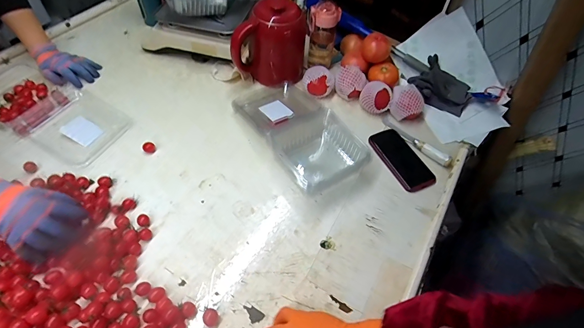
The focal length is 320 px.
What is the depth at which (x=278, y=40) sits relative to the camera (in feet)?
2.702

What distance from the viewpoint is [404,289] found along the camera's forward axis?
56.9cm

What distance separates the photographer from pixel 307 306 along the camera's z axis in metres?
0.549

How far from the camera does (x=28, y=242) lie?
20.62 inches

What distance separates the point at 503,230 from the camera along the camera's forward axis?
1031 mm

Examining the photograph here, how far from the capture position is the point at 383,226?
0.645m

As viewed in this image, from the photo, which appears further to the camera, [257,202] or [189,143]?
[189,143]

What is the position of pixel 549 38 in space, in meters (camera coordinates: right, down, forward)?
(0.580, -0.282, 0.716)

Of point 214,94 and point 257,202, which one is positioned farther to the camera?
point 214,94

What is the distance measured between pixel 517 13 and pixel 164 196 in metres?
0.914

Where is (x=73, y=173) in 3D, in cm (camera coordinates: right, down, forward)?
(-45.8, 2.0, 66.9)

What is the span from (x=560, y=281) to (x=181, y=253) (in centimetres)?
102.1

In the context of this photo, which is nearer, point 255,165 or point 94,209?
point 94,209

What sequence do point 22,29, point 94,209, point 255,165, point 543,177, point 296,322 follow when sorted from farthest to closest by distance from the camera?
point 543,177 > point 22,29 > point 255,165 > point 94,209 > point 296,322

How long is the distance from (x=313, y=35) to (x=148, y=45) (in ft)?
1.603

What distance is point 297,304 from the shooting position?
0.549 metres

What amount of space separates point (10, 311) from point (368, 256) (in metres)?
0.597

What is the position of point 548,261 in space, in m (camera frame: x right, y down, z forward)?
(0.738, 0.280, 0.918)

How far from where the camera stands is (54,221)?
1.769 feet

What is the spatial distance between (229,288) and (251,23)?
600 mm

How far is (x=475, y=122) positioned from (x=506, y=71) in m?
0.216

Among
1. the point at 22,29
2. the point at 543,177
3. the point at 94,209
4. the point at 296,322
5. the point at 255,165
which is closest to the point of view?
the point at 296,322

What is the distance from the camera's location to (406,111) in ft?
2.609
